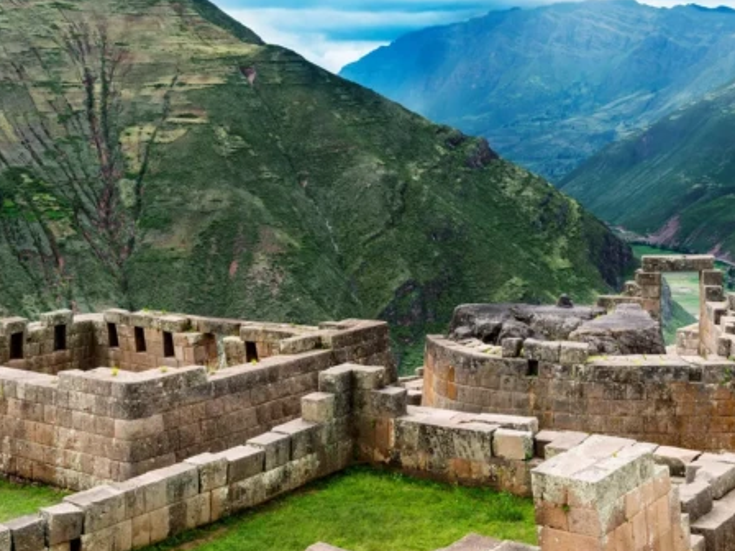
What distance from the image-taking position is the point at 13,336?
69.6 ft

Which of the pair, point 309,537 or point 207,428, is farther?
point 207,428

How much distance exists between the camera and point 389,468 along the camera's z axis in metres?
14.5

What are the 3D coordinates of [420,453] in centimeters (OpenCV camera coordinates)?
(82, 268, 1407)

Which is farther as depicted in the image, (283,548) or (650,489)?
(283,548)

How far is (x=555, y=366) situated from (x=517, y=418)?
305cm

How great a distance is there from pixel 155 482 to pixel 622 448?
19.4ft

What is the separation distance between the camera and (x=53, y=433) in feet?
51.4

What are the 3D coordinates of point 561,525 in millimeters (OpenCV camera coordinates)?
(1932, 2481, 9140)

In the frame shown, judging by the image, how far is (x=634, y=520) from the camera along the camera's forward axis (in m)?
9.42

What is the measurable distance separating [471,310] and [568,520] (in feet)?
49.4

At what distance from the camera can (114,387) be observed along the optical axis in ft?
48.2

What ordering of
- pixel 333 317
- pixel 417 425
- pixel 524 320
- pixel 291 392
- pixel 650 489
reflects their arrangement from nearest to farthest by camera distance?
pixel 650 489, pixel 417 425, pixel 291 392, pixel 524 320, pixel 333 317

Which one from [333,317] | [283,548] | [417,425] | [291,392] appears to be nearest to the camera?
[283,548]

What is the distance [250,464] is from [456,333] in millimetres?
9883

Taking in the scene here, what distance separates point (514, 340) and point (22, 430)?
8.57m

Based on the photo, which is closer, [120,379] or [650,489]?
[650,489]

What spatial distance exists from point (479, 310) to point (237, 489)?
12031mm

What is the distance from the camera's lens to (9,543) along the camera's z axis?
1060cm

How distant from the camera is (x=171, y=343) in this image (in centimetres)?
2150

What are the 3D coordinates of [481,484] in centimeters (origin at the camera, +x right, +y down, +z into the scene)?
(165, 301, 1334)

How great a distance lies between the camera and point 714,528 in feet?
35.7

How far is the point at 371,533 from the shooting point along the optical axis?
40.4 ft
